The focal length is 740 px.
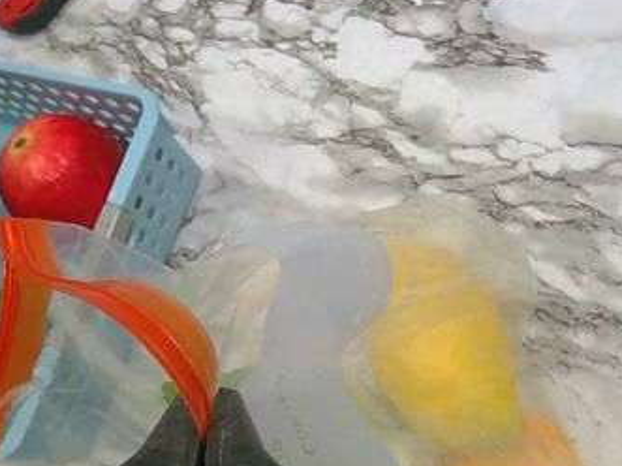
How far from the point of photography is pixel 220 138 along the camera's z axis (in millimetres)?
469

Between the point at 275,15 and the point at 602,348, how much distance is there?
28.4cm

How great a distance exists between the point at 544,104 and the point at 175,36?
24.5 centimetres

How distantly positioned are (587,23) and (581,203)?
10.4 cm

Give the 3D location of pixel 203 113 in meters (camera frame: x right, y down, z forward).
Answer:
(-0.069, -0.076, 0.480)

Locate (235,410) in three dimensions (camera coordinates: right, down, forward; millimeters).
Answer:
(-14, 32, 130)

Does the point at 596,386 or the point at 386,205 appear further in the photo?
the point at 386,205

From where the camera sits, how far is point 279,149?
45.3 centimetres

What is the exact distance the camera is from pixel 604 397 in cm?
35.1

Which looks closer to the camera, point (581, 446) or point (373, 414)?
point (373, 414)

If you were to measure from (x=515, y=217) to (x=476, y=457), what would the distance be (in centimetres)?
14.5

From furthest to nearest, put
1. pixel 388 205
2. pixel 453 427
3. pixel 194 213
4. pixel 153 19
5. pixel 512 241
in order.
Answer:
pixel 153 19, pixel 194 213, pixel 388 205, pixel 512 241, pixel 453 427

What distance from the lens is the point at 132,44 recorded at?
1.706ft

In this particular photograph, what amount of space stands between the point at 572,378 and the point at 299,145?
20.1 centimetres

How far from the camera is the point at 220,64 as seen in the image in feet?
1.606

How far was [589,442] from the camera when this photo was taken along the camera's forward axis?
345 millimetres

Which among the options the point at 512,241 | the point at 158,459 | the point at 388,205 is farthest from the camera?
the point at 388,205

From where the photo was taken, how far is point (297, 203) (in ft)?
1.432

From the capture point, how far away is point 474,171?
411 millimetres

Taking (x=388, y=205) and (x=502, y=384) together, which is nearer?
(x=502, y=384)

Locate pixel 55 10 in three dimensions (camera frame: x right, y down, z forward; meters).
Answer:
(-0.191, -0.165, 0.551)

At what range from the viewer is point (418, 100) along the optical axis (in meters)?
0.436

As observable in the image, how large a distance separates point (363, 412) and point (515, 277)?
115 mm
